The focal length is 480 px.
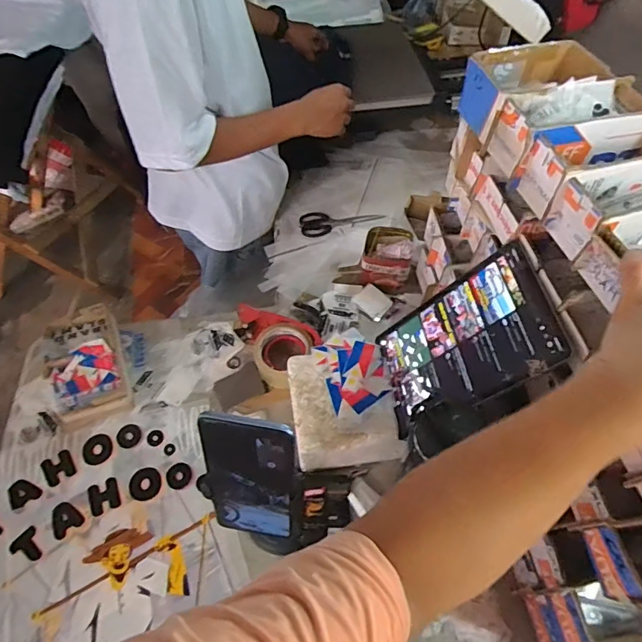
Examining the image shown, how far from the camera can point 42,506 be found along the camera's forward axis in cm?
69.8

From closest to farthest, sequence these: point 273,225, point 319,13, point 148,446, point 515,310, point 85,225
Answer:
point 515,310 → point 148,446 → point 273,225 → point 319,13 → point 85,225

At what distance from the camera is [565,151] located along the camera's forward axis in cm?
53.3

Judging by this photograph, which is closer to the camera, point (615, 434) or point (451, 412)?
point (615, 434)

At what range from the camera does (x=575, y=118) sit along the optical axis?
0.548 metres

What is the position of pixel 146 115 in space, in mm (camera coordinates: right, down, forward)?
(-249, -294, 680)

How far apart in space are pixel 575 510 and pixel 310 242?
2.316ft

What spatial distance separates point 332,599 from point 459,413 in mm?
242

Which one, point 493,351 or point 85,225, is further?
point 85,225

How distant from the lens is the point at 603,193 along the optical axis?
0.503 m

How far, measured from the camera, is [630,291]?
1.119 ft

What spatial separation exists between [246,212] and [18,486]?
609mm

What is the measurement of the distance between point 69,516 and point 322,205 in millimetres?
774

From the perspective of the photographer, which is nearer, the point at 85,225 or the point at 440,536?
the point at 440,536

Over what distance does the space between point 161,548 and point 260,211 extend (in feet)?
2.097

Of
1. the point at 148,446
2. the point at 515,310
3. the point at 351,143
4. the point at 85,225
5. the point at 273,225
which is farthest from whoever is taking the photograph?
the point at 85,225

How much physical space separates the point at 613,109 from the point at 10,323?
6.993 feet

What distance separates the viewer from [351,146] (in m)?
1.335

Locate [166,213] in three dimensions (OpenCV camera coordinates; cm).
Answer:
(-31.1, -21.6, 95.4)

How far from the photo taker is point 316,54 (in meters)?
1.196

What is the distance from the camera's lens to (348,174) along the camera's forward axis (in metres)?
1.174

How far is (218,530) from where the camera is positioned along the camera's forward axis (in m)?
0.673

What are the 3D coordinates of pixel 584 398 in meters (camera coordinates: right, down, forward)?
(0.164, 0.048, 0.296)
